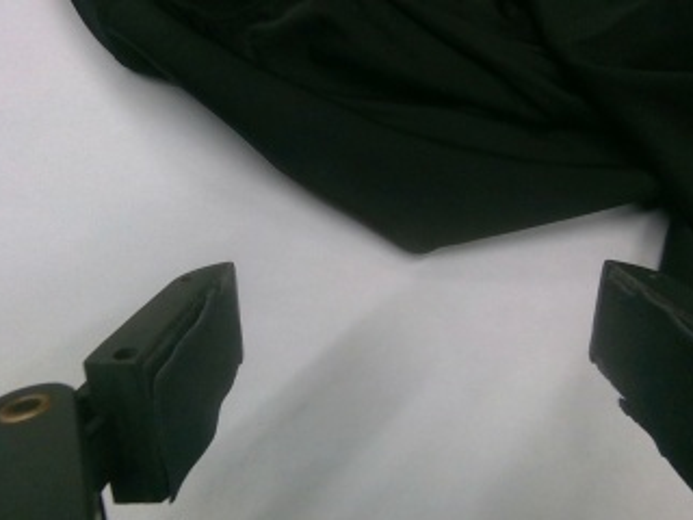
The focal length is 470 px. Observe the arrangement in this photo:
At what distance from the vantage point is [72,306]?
0.499 ft

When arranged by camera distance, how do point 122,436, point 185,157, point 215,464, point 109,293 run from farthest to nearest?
1. point 185,157
2. point 109,293
3. point 215,464
4. point 122,436

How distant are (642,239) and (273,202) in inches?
5.65

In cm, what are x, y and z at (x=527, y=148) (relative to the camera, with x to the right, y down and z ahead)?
(7.3, -4.5, 18.6)

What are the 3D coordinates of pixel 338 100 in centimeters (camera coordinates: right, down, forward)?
(-0.3, -6.5, 19.3)

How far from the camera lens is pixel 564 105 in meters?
0.19

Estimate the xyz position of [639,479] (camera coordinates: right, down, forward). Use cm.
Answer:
(8.5, 6.4, 13.1)

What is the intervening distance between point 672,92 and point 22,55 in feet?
0.91

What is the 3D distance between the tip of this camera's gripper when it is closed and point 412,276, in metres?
0.05

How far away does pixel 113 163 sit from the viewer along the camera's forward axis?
0.18 metres

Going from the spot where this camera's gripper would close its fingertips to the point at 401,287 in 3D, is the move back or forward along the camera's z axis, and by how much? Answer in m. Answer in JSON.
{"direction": "forward", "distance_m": 0.048}

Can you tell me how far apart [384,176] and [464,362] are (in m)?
0.07

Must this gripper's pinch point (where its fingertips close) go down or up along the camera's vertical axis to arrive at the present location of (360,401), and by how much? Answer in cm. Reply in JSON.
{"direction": "down", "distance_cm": 3.5}

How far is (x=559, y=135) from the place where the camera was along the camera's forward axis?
7.58 inches

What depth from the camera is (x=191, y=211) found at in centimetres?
17.4

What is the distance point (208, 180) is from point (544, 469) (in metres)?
0.15

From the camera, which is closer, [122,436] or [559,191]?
[122,436]

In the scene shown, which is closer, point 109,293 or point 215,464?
point 215,464

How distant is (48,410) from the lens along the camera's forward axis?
0.06 meters

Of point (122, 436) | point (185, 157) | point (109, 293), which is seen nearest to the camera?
point (122, 436)

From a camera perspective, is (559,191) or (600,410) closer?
(600,410)

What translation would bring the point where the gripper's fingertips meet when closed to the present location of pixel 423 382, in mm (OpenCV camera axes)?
(8, 30, 31)

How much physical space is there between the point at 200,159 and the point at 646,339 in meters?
0.16

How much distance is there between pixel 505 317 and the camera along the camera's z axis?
0.16 meters

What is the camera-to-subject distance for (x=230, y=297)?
0.308ft

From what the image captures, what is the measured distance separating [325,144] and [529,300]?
0.09 m

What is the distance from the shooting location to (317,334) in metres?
0.15
